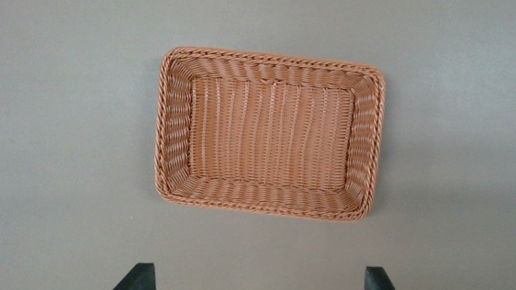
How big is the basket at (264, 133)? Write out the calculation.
Actual span ~ 34.6 cm
Edge pixels: (157, 122), (379, 145)
Apparent span = sqrt((379 - 157)**2 + (145 - 122)**2) = 223 px
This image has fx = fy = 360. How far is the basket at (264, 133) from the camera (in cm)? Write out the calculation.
Depth = focal length * actual span / apparent span = 360 * 34.6 / 223 = 55.9 cm
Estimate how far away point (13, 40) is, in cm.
60.3
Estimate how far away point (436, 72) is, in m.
0.590
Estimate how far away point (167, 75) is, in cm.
54.7
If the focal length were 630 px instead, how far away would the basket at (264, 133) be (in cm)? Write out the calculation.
Depth = focal length * actual span / apparent span = 630 * 34.6 / 223 = 97.7 cm
